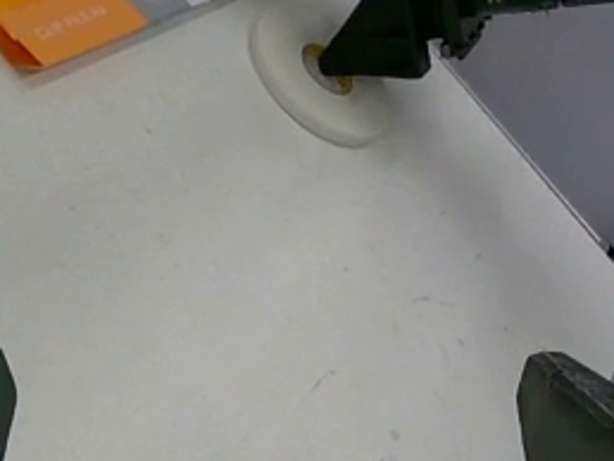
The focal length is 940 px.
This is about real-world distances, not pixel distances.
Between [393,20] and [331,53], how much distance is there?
0.051m

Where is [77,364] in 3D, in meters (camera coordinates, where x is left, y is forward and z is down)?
(0.097, 0.392, 0.057)

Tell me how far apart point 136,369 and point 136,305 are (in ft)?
0.109

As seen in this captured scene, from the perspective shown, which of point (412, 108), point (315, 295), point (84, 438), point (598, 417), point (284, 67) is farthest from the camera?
point (412, 108)

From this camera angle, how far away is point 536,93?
798mm

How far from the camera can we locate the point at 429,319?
560 millimetres

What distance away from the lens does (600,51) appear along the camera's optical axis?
762 mm

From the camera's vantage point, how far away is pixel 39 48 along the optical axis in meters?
0.455

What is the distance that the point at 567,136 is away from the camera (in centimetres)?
80.1

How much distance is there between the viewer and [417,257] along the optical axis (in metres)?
0.585

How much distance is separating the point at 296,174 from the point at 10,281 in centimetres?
20.7

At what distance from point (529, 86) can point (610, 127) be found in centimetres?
7.5

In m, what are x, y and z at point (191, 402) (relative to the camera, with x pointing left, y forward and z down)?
(0.052, 0.419, 0.078)

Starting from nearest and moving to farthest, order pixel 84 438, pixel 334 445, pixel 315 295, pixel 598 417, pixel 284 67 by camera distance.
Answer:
1. pixel 598 417
2. pixel 84 438
3. pixel 334 445
4. pixel 315 295
5. pixel 284 67

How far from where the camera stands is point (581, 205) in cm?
82.3

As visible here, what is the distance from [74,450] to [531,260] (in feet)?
1.314

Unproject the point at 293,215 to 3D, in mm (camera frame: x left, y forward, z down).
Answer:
(7, 533, -8)

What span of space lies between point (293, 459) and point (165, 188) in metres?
0.152

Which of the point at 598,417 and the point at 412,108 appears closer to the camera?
the point at 598,417

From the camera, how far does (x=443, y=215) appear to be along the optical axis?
0.632 metres

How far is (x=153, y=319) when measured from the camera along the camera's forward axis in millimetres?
430
